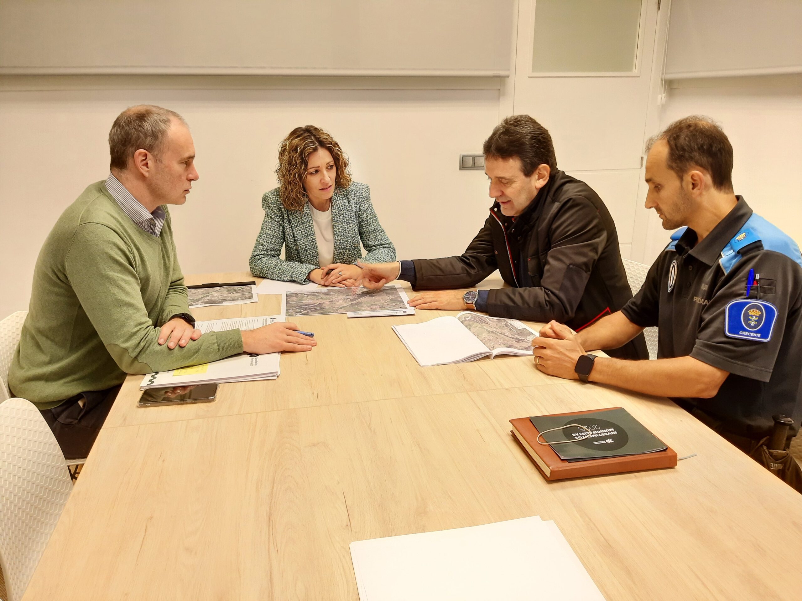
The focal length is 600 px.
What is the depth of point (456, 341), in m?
1.629
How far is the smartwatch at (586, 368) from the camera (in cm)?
135.5
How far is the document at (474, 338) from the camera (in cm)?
164.1
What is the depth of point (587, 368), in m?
1.334
